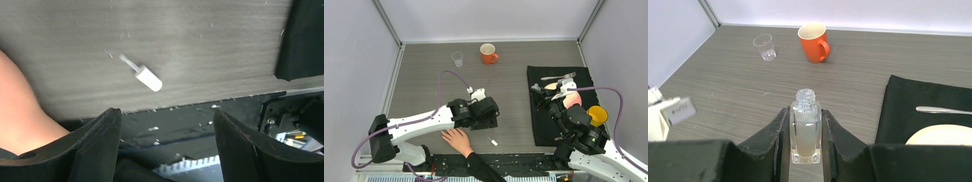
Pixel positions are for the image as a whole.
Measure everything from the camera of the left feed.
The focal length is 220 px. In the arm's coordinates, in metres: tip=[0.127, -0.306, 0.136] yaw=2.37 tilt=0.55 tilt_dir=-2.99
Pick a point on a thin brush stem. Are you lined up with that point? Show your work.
Thin brush stem: at (130, 62)
Where the gripper would land: (131, 61)
Gap right in the image ≈ -0.001 m
Gap up in the image ≈ -0.001 m
Image right, in the arm's axes = (cos(yaw), sin(yaw)) = (cos(2.37), sin(2.37)) = (-0.717, 0.697)
Image up, in the arm's axes = (-sin(yaw), cos(yaw)) = (-0.697, -0.717)
Move = gap right × image right + gap up × image up = -0.001 × (-0.717, 0.697) + (-0.001) × (-0.697, -0.717) = (0.001, 0.000) m
Goal = tip + move = (0.127, -0.306) + (0.001, 0.000) = (0.128, -0.306) m
Distance to move = √(0.001² + 0.000²) = 0.001 m
Lined up (within 0.02 m)? 0.001 < 0.02, so yes
